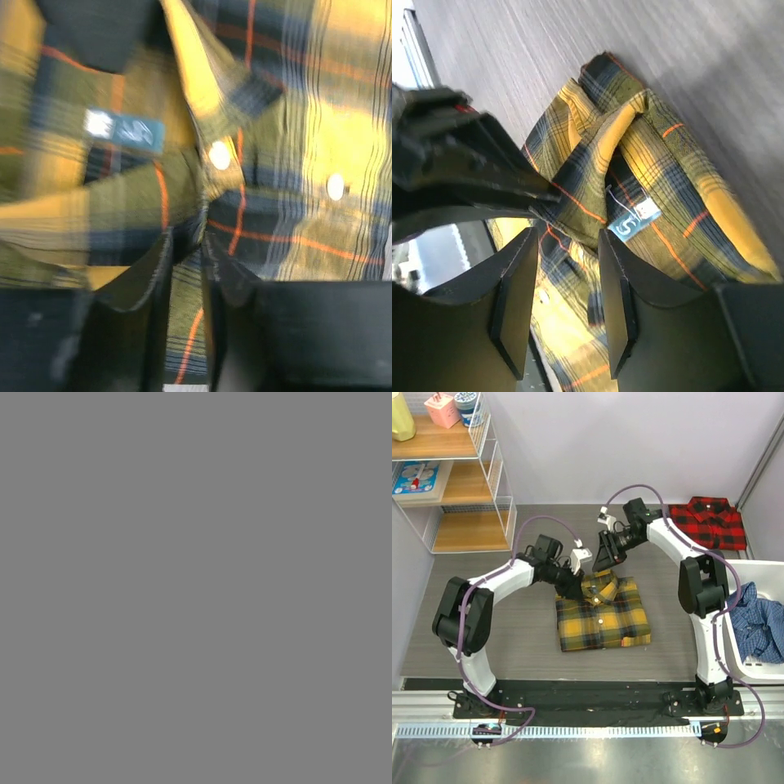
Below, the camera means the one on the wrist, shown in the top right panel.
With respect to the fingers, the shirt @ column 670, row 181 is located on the right.
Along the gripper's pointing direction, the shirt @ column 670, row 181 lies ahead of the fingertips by 5 centimetres.
